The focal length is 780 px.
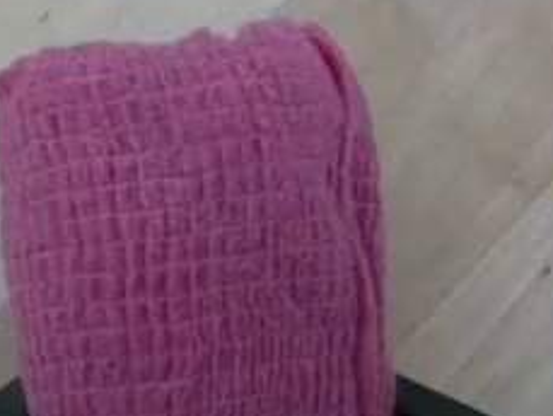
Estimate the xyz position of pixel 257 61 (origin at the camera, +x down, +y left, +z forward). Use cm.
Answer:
(-1.6, 0.3, 9.0)

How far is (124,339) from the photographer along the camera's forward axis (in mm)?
83

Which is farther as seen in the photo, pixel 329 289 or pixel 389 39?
pixel 389 39

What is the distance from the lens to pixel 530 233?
12.9 centimetres

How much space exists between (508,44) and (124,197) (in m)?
0.073

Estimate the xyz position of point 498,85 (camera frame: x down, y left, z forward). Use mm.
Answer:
(-19, -33, 130)

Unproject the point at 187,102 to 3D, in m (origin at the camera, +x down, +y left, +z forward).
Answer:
(-0.011, 0.010, 0.087)

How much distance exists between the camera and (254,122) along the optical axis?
8.8cm

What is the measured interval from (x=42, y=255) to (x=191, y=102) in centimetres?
2.4

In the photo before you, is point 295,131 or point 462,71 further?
point 462,71

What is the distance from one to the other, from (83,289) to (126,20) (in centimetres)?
5.4

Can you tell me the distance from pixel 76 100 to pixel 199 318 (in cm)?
2.8

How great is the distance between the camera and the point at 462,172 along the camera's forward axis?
12.8 cm

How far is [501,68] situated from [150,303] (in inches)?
2.89

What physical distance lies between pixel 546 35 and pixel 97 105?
0.077 m

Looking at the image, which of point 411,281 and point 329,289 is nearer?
point 329,289

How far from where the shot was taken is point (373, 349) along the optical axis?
0.090 m

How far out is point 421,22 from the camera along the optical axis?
12.9cm

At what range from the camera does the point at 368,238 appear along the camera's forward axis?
0.093m

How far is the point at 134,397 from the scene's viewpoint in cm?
8.3

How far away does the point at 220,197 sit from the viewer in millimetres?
86
